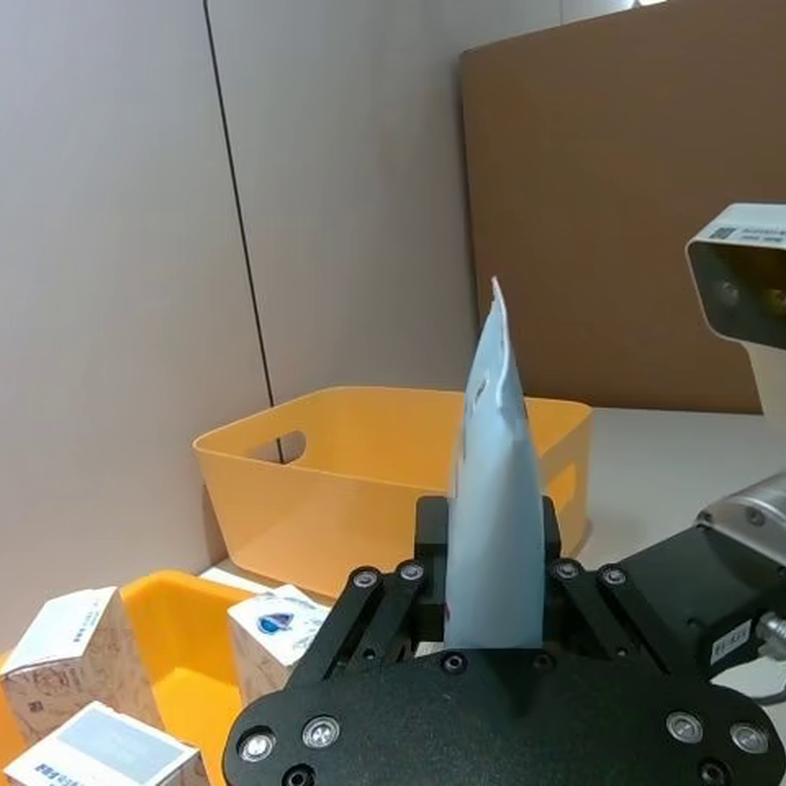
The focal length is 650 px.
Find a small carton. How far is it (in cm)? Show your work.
Pixel: (76, 655)
Edge pixels: (6, 692), (138, 653)
Apparent size = sqrt((138 - 6)**2 + (692 - 653)**2) = 138 px
Physical size ~ 6.6 cm
Depth = focal length * physical size / apparent size = 650 * 6.6 / 138 = 31.1 cm
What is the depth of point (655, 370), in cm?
86.4
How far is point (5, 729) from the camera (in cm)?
33.2
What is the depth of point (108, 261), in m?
0.470
